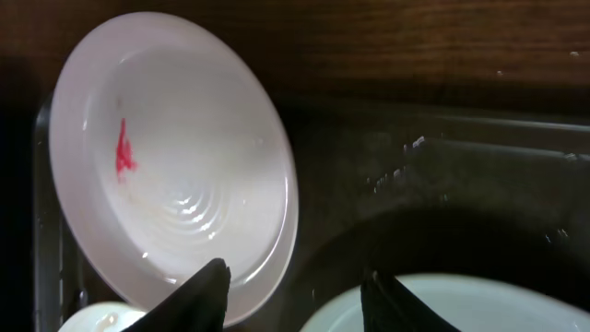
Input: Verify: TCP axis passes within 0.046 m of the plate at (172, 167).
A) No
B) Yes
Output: A
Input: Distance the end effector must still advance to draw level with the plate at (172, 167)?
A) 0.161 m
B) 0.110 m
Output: B
